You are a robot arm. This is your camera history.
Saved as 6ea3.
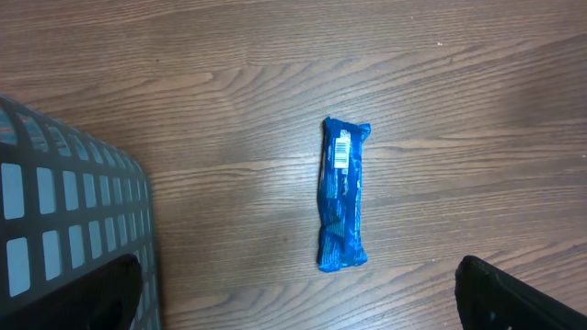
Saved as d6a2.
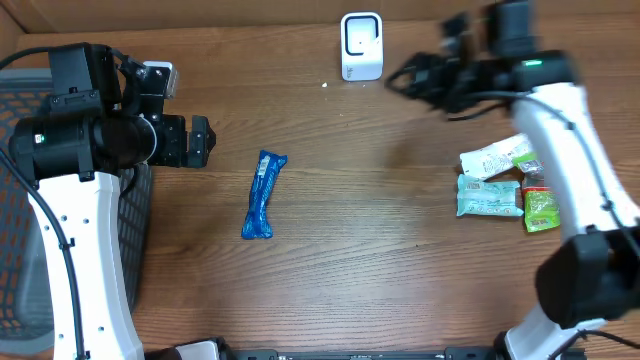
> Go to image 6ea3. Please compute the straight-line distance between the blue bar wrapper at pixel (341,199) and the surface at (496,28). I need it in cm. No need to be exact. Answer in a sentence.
The distance separating the blue bar wrapper at pixel (341,199) and the surface at (496,28) is roughly 33 centimeters.
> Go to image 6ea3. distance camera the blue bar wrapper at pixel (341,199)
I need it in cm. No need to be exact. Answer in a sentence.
The range from the camera to the blue bar wrapper at pixel (341,199) is 37 centimeters.
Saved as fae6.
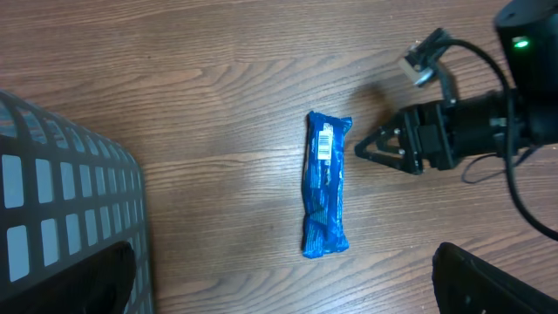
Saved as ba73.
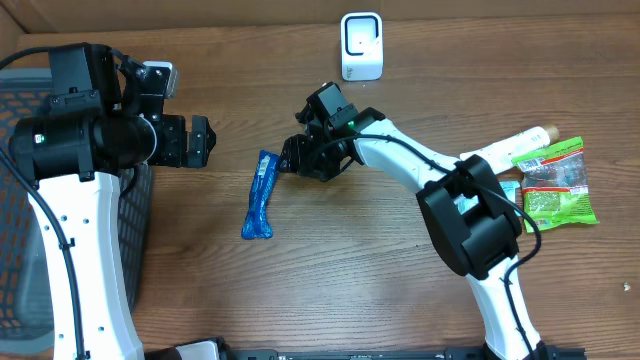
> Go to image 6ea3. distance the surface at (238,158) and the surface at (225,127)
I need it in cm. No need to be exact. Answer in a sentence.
The surface at (238,158) and the surface at (225,127) are 4 centimeters apart.
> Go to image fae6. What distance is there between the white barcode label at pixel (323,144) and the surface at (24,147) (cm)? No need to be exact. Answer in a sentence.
Between the white barcode label at pixel (323,144) and the surface at (24,147), the distance is 29 centimeters.
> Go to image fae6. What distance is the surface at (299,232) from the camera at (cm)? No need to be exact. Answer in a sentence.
The camera's distance to the surface at (299,232) comes out to 39 centimeters.
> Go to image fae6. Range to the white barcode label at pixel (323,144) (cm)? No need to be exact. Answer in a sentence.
The white barcode label at pixel (323,144) sits 37 centimeters from the camera.
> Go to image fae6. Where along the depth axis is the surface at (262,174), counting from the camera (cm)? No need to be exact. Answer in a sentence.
The photo places the surface at (262,174) at a depth of 39 centimeters.
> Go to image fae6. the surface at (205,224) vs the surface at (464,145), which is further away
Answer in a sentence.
Of the surface at (205,224) and the surface at (464,145), the one farther from the camera is the surface at (205,224).
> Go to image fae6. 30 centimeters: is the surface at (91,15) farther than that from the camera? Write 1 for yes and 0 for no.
1
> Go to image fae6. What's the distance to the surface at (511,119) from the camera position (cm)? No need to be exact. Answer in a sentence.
The depth of the surface at (511,119) is 23 centimeters.
